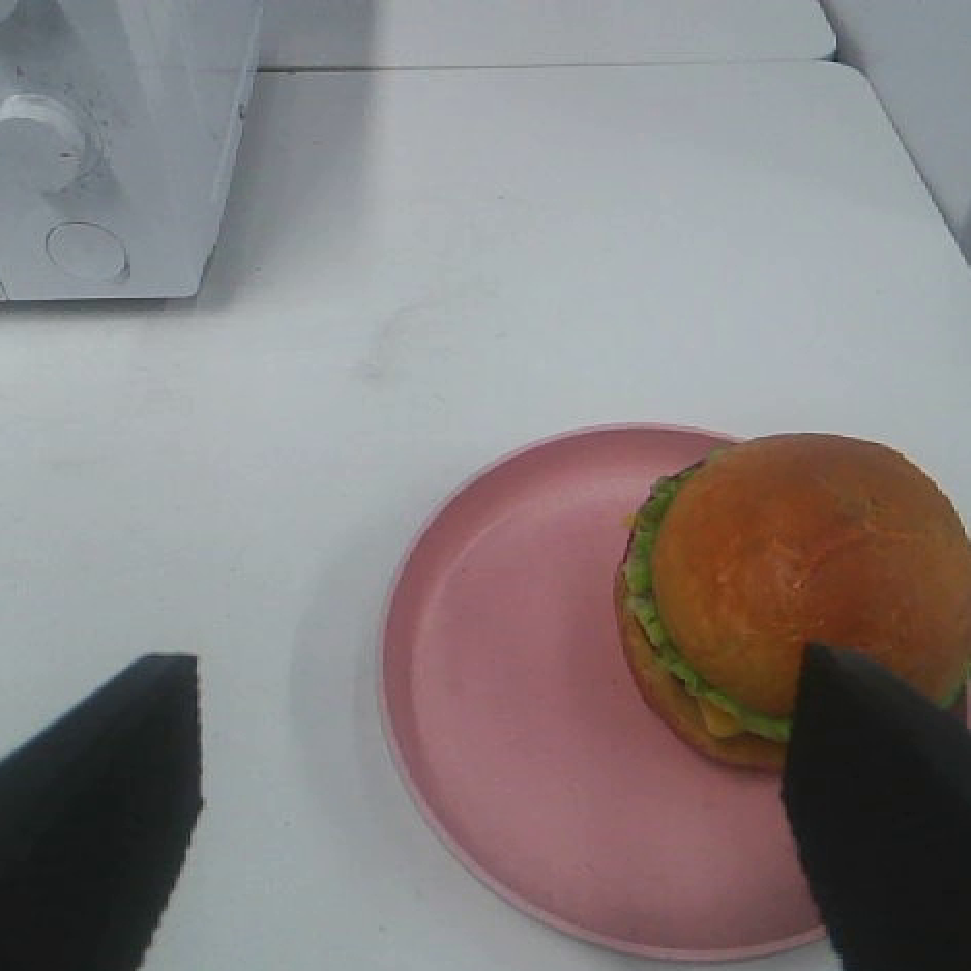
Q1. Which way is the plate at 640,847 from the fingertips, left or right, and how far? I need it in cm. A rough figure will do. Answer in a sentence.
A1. Taken left-right from the claw, the plate at 640,847 is located 5 cm to the right.

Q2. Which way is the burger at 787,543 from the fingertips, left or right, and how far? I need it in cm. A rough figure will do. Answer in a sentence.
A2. Taken left-right from the claw, the burger at 787,543 is located 9 cm to the right.

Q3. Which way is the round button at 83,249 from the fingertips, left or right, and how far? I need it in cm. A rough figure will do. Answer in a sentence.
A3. Taken left-right from the claw, the round button at 83,249 is located 18 cm to the left.

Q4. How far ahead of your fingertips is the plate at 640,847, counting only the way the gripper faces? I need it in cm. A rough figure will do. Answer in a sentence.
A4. Counting only the direction the gripper points, the plate at 640,847 is ahead of the jaw tips by 18 cm.

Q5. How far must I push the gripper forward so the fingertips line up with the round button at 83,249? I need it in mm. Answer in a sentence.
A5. To be level with the round button at 83,249, the gripper must still advance 390 mm.

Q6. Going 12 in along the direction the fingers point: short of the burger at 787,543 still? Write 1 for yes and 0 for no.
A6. 0

